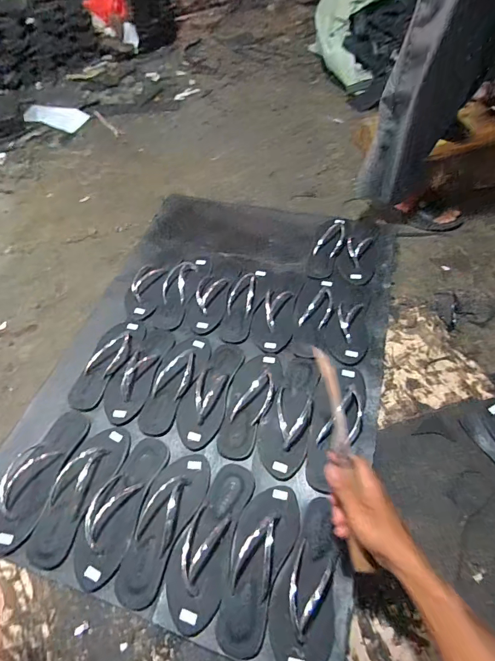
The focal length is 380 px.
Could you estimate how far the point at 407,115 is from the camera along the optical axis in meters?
0.789

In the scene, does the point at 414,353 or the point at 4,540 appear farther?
the point at 414,353

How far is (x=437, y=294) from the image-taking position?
2.925 feet

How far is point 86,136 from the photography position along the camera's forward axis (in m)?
1.448

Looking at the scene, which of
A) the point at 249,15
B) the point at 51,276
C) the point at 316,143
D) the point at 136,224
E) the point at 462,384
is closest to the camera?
the point at 462,384

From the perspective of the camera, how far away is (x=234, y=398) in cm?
76.7

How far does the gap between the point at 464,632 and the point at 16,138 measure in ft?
6.024

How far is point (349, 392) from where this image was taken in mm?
727

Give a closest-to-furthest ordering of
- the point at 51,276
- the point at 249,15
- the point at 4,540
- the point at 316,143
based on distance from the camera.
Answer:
the point at 4,540 → the point at 51,276 → the point at 316,143 → the point at 249,15

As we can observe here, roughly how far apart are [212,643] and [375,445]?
410mm

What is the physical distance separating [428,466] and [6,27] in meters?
2.218

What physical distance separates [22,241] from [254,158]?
0.787 m

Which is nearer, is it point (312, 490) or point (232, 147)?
point (312, 490)

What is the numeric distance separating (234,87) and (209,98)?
0.377ft

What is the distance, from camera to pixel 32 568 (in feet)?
2.022

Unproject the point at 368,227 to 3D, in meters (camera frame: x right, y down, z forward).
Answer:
(0.334, -0.284, 1.041)

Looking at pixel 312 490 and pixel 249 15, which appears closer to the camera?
pixel 312 490

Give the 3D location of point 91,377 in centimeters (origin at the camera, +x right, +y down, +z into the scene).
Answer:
(-34.0, 10.3, 81.9)

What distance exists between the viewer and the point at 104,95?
158.2cm

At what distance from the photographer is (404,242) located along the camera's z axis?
3.300 ft

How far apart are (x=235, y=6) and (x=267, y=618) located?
2620mm

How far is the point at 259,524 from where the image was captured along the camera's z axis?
617 mm

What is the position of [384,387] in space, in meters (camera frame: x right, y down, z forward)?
(0.279, 0.116, 0.769)
